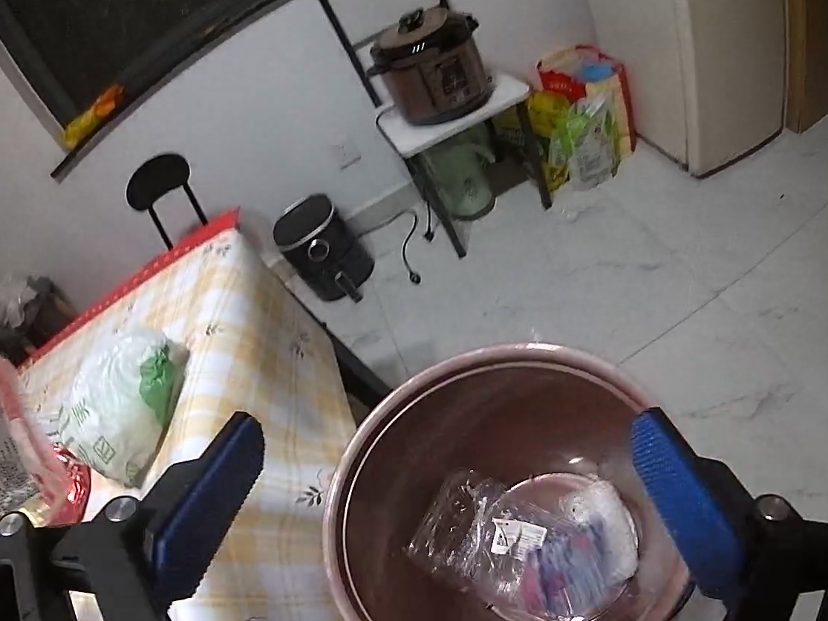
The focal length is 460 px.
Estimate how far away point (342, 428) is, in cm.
45.2
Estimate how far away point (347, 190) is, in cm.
160.4
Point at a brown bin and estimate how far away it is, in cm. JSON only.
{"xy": [373, 606], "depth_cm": 26.6}
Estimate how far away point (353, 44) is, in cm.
127.0
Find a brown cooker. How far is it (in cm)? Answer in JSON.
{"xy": [432, 71], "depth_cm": 102.2}
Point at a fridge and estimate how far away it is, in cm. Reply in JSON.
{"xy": [722, 12], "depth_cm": 88.1}
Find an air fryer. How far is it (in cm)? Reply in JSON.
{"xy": [321, 249], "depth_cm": 138.6}
